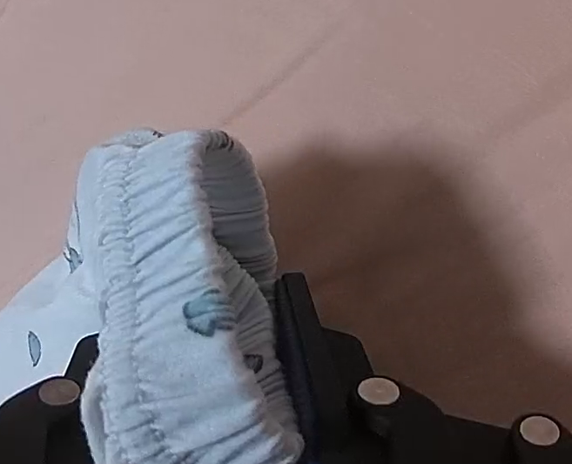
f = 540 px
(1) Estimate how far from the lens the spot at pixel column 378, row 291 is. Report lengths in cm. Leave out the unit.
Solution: 13.0
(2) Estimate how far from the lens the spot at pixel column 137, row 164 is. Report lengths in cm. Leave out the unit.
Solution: 9.7
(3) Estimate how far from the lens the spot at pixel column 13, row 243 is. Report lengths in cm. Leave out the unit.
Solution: 25.4
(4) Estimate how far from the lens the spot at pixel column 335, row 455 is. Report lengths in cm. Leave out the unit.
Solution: 7.6
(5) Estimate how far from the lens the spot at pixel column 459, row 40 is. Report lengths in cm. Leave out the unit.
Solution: 11.7
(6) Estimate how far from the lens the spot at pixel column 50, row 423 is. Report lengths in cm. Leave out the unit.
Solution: 7.2
